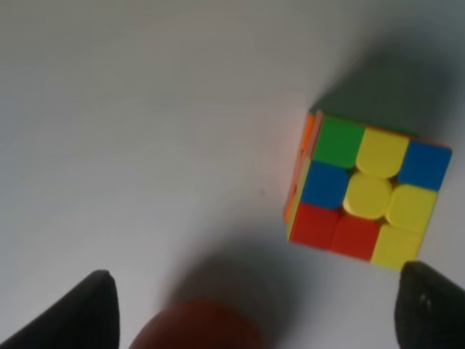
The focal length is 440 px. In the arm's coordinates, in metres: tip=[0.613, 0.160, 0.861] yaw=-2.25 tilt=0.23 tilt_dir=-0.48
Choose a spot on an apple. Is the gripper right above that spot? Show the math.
Apple: pixel (197, 331)
Where the gripper would land: (251, 189)
Gap right in the image ≈ -0.025 m
Gap up in the image ≈ -0.056 m
Image right, in the arm's axes = (cos(yaw), sin(yaw)) = (cos(-2.25), sin(-2.25)) = (-0.628, -0.778)
Image up, in the arm's axes = (-sin(yaw), cos(yaw)) = (0.778, -0.628)
Move = gap right * image right + gap up * image up = -0.025 * (-0.628, -0.778) + (-0.056) * (0.778, -0.628) = (-0.028, 0.055) m
Target = tip + move = (0.613, 0.160) + (-0.028, 0.055) = (0.585, 0.215) m
Distance to move = sqrt((-0.028)^2 + 0.055^2) = 0.062 m
Lined up (within 0.02 m)? 0.062 >= 0.02, so no
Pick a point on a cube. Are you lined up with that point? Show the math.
Cube: pixel (367, 192)
Where the gripper would land: (251, 189)
Gap right in the image ≈ 0.051 m
Gap up in the image ≈ 0.010 m
Image right, in the arm's axes = (cos(yaw), sin(yaw)) = (cos(-2.25), sin(-2.25)) = (-0.628, -0.778)
Image up, in the arm's axes = (-sin(yaw), cos(yaw)) = (0.778, -0.628)
Move = gap right * image right + gap up * image up = 0.051 * (-0.628, -0.778) + 0.010 * (0.778, -0.628) = (-0.024, -0.046) m
Target = tip + move = (0.613, 0.160) + (-0.024, -0.046) = (0.589, 0.114) m
Distance to move = sqrt((-0.024)^2 + (-0.046)^2) = 0.052 m
Lined up (within 0.02 m)? 0.052 >= 0.02, so no
